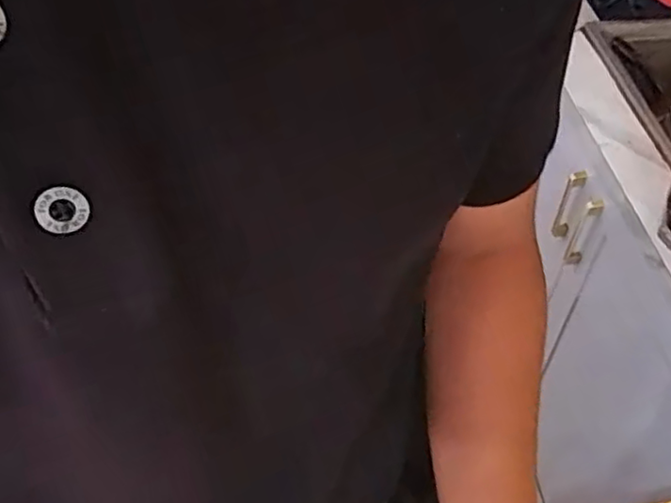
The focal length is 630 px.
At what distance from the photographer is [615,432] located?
84.2 centimetres

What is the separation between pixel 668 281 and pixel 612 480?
0.321 m

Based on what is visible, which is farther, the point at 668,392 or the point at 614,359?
the point at 614,359

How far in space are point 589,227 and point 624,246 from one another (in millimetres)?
69

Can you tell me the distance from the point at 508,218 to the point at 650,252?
1.504 ft

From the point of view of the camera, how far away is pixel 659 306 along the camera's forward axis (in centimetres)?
72.1

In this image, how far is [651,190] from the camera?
29.40 inches

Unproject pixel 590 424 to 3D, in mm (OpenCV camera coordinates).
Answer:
(368, 248, 890)

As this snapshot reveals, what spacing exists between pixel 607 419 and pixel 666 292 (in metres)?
0.248

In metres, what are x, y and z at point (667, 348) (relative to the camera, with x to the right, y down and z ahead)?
(0.389, 0.113, 0.716)

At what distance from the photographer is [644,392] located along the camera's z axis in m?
0.782

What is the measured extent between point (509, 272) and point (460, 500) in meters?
0.141

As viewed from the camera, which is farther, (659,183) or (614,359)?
(614,359)

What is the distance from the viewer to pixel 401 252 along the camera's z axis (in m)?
0.305

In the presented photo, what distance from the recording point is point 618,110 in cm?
84.5

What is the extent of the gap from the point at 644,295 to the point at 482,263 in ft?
1.593

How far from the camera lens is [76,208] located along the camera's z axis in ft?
0.571

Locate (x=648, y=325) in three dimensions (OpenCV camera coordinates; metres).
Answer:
(0.385, 0.091, 0.751)

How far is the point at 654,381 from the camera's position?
757 mm

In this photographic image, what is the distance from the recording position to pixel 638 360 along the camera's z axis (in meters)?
0.790
